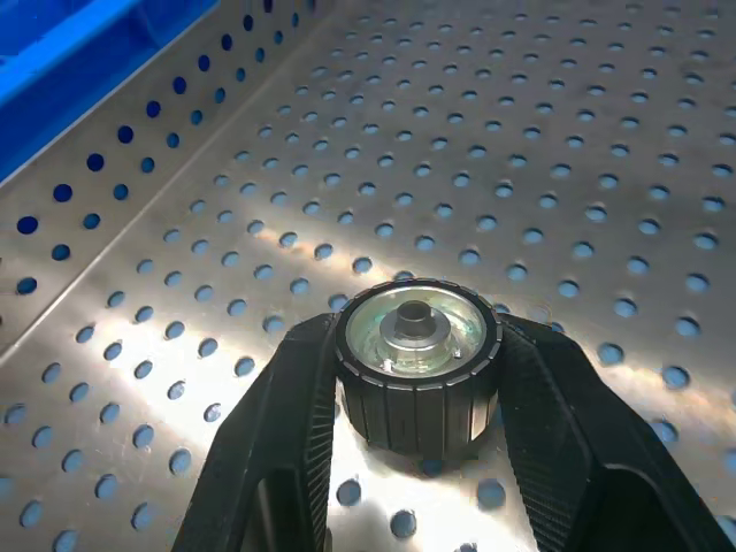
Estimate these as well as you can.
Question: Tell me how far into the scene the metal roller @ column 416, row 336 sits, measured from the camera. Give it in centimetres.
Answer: 9.3 centimetres

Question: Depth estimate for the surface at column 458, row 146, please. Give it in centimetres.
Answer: 18.3 centimetres

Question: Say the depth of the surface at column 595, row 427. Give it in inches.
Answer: 2.4 inches

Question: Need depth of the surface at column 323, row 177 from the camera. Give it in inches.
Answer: 7.3 inches

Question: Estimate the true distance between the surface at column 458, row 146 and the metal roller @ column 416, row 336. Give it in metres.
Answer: 0.115 metres

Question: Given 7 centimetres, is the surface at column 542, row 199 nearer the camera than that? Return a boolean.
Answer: false

